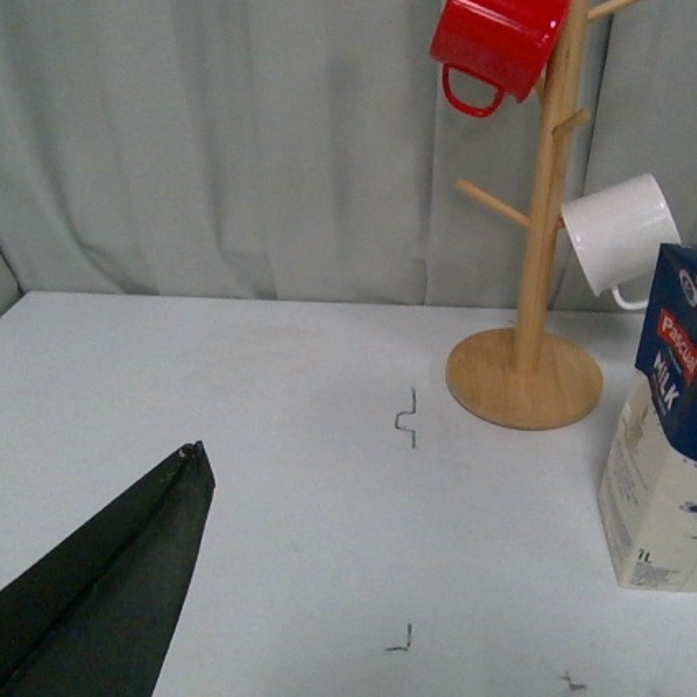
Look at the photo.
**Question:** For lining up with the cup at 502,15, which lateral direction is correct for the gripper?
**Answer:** right

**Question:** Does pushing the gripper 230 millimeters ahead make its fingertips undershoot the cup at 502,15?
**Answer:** yes

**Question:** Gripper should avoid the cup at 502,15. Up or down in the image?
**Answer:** down

